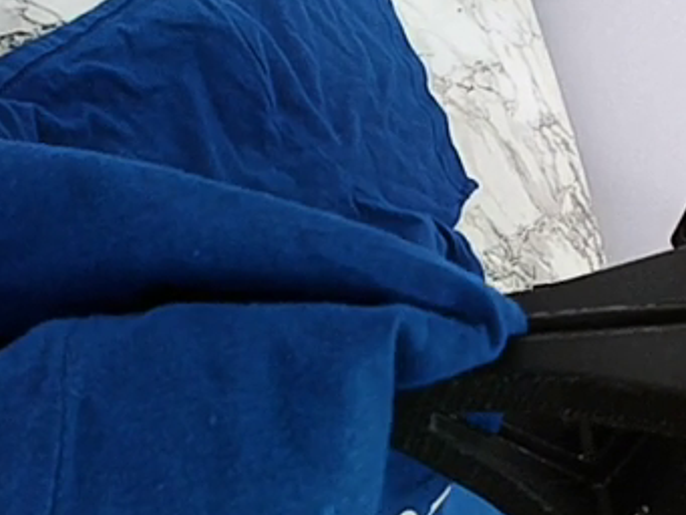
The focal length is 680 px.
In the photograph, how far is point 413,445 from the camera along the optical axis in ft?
0.384

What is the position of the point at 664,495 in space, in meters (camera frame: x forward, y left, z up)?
(0.110, -0.060, -0.042)

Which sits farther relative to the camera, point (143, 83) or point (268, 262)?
point (143, 83)

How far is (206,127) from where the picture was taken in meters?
0.266

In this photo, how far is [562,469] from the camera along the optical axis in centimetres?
13.0

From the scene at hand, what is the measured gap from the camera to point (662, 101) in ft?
2.336

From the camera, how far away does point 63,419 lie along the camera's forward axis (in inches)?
3.14

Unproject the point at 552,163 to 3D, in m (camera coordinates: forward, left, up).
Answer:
(0.631, -0.200, 0.093)

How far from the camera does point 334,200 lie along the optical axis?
321 mm

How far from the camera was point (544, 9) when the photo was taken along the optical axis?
2.626 ft

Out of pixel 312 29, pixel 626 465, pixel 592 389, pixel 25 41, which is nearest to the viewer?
pixel 592 389

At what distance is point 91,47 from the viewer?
8.90 inches

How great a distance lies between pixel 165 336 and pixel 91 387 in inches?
0.51

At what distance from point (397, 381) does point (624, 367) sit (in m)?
0.036

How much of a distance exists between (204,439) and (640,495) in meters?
0.084

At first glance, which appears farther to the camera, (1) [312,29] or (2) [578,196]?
(2) [578,196]

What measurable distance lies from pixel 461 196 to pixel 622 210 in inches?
15.58

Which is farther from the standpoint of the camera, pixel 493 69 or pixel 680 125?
pixel 680 125

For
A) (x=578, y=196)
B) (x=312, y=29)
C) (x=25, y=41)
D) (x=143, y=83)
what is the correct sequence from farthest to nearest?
(x=578, y=196)
(x=312, y=29)
(x=143, y=83)
(x=25, y=41)

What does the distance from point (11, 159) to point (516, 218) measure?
447 millimetres

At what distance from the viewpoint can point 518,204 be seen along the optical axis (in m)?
0.526

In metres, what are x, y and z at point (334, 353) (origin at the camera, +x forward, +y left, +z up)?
(0.094, 0.001, -0.013)
